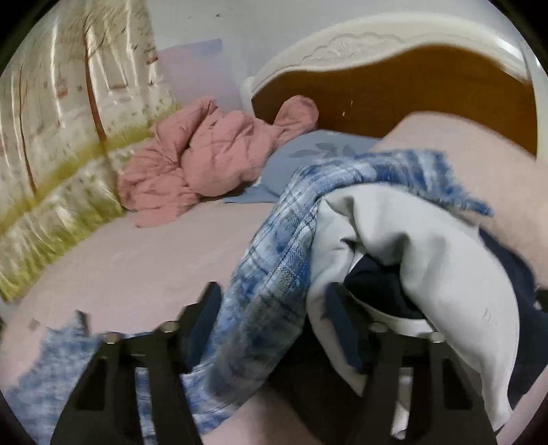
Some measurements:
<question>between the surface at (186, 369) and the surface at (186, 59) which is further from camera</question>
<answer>surface at (186, 59)</answer>
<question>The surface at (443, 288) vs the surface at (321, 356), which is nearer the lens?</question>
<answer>surface at (443, 288)</answer>
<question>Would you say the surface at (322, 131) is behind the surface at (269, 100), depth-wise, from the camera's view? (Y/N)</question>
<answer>N</answer>
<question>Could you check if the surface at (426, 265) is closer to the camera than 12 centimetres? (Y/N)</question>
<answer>Y</answer>
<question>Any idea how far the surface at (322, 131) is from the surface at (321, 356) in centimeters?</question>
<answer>68.0</answer>
